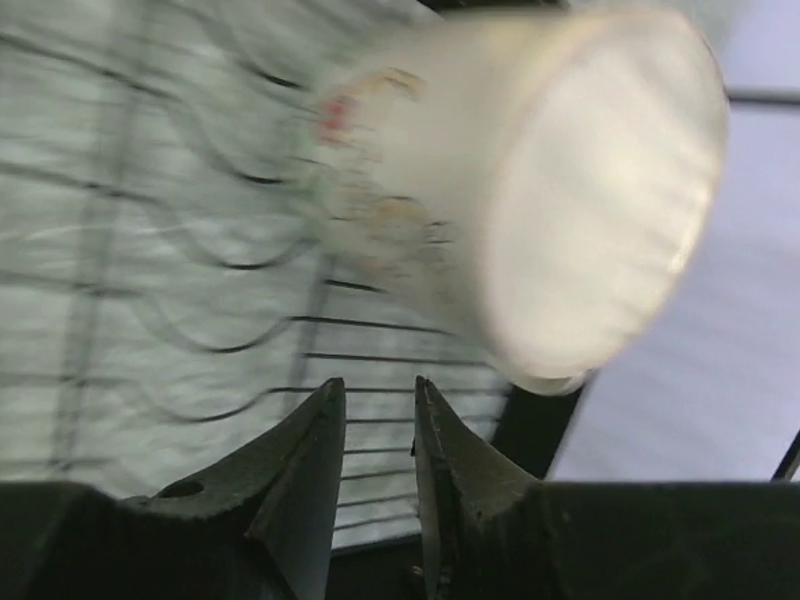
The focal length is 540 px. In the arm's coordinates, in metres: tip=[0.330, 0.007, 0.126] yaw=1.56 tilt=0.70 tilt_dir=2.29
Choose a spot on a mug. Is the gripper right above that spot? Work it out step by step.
Mug: pixel (512, 167)
Where the gripper would land: (250, 273)
Gap right in the picture ≈ 0.029 m
Gap up in the picture ≈ 0.060 m
Picture right, in the arm's axes = (cos(yaw), sin(yaw)) = (cos(1.56), sin(1.56)) = (0.011, 1.000)
Picture up, in the arm's axes = (-sin(yaw), cos(yaw)) = (-1.000, 0.011)
Move = gap right × picture right + gap up × picture up = 0.029 × (0.011, 1.000) + 0.060 × (-1.000, 0.011) = (-0.060, 0.030) m
New position = tip + move = (0.330, 0.007) + (-0.060, 0.030) = (0.270, 0.037) m
Distance to move = √((-0.060)² + 0.030²) = 0.067 m
Lined up (within 0.02 m)? 0.067 ≥ 0.02, so no
